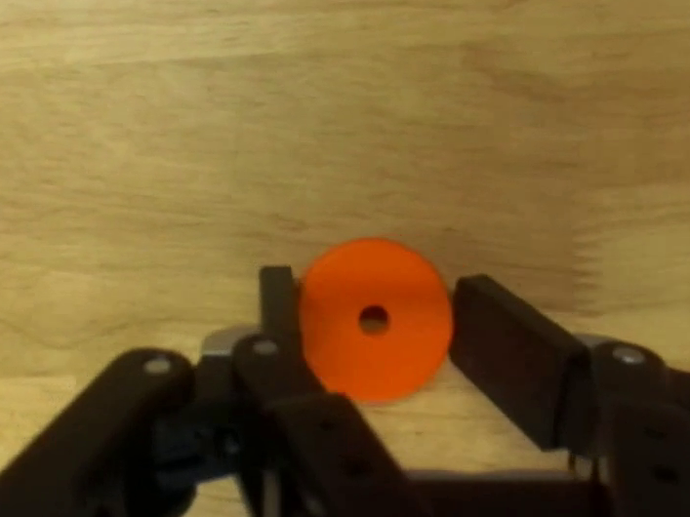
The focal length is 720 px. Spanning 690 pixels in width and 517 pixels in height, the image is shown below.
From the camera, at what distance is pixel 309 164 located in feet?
0.561

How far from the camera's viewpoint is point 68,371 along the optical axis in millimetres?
169

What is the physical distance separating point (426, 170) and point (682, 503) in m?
0.100

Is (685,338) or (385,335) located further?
(685,338)

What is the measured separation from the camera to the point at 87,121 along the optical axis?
0.548ft

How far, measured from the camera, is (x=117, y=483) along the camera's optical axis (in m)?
0.094

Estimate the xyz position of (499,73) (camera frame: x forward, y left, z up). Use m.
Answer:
(0.173, -0.036, 0.044)

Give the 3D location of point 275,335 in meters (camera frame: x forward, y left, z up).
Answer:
(0.131, 0.013, -0.014)

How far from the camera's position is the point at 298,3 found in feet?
0.556

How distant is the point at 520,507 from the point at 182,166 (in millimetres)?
109

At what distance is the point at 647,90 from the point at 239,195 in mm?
98

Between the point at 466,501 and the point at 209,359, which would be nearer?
the point at 466,501

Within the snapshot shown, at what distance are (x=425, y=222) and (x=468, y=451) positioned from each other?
5.5 cm

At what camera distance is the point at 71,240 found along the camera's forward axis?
168 millimetres

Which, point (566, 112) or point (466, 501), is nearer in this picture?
point (466, 501)

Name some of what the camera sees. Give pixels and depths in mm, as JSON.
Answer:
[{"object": "flat disc", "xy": [347, 335], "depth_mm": 156}]

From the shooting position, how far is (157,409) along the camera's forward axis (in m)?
0.107

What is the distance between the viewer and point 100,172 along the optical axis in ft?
0.550
